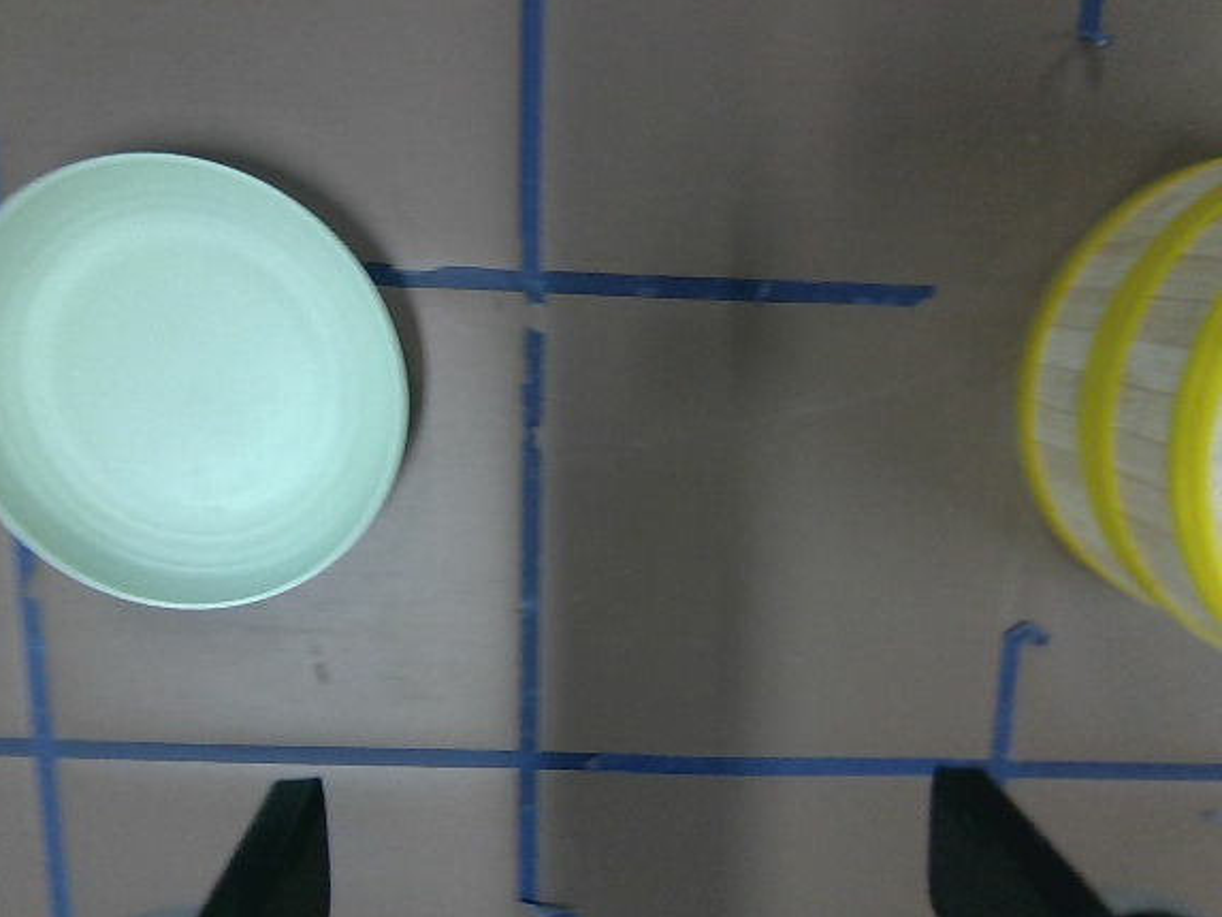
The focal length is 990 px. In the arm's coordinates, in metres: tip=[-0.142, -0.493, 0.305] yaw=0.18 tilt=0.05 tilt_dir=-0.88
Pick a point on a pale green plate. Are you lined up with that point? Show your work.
Pale green plate: at (167, 357)
Spot straight below the gripper: (560, 466)
Error right in the picture: about -0.179 m
Error up in the picture: about 0.057 m
Picture right, in the arm's axes = (cos(yaw), sin(yaw)) = (cos(0.18), sin(0.18)) = (0.984, 0.179)
Picture up, in the arm's axes = (-sin(yaw), cos(yaw)) = (-0.179, 0.984)
Move = error right * picture right + error up * picture up = -0.179 * (0.984, 0.179) + 0.057 * (-0.179, 0.984) = (-0.186, 0.024) m
Target = tip + move = (-0.142, -0.493) + (-0.186, 0.024) = (-0.328, -0.469) m
Distance to move = sqrt((-0.186)^2 + 0.024^2) = 0.188 m
Lined up (within 0.02 m)? 0.188 >= 0.02, so no
